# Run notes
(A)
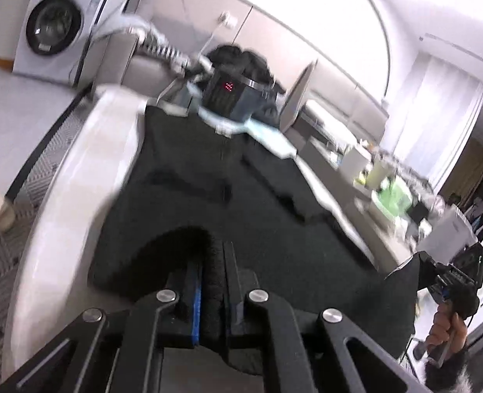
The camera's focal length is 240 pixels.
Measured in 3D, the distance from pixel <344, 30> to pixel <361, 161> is 2.94 m.
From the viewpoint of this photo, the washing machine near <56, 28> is 1.15 m away.
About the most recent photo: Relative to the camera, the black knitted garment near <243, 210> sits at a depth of 0.43 m.
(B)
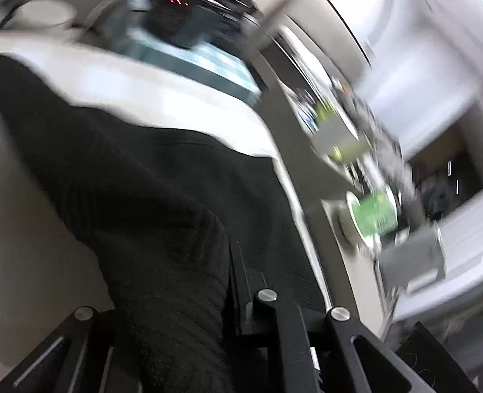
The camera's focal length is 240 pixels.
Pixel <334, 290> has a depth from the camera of 0.50 m.
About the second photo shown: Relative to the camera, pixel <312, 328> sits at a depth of 0.07 m.
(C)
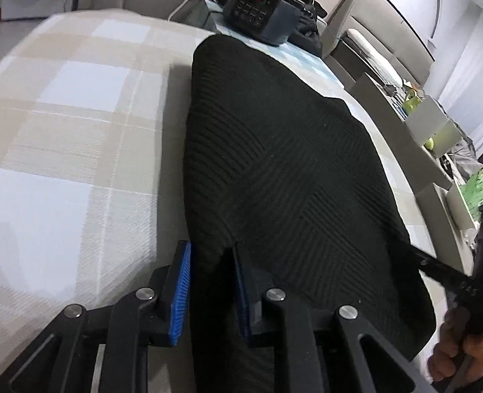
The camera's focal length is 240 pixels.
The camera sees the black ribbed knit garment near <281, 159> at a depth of 0.18 m.
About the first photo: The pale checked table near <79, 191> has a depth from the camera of 0.28 m.
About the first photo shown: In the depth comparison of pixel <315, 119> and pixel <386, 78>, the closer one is pixel <315, 119>.
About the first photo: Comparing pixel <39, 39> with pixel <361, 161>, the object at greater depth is pixel <39, 39>.
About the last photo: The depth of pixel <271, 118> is 0.20 m.
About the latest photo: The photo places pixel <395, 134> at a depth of 0.65 m.
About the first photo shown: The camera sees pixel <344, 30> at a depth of 2.64 m.
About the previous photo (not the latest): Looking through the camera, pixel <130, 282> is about 0.07 m away.
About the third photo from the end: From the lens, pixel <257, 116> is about 1.63 m away.
